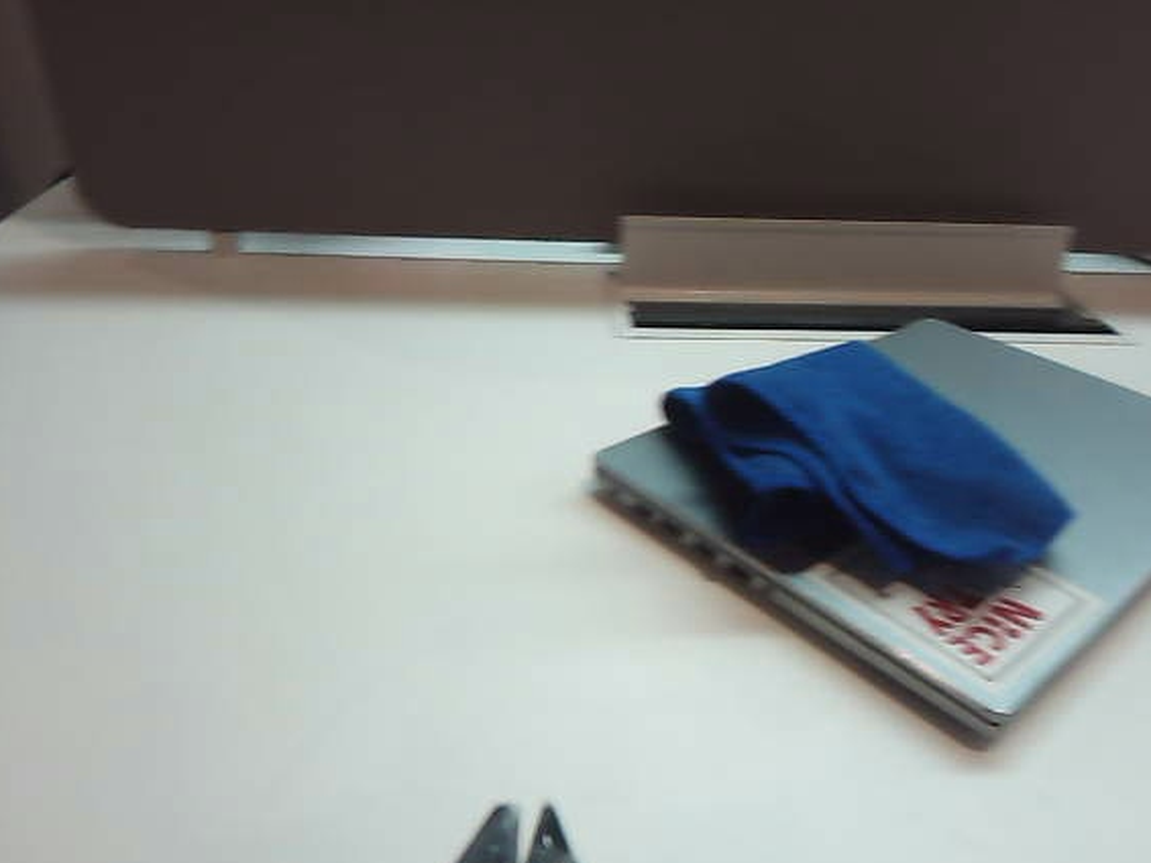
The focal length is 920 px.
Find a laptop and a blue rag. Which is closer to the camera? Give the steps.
Laptop: pixel (1147, 473), depth ≈ 48.5 cm
Blue rag: pixel (862, 456), depth ≈ 41.5 cm
Depths: 41.5 < 48.5
Answer: blue rag
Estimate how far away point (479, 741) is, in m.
0.332
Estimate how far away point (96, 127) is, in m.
0.680
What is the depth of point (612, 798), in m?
0.314
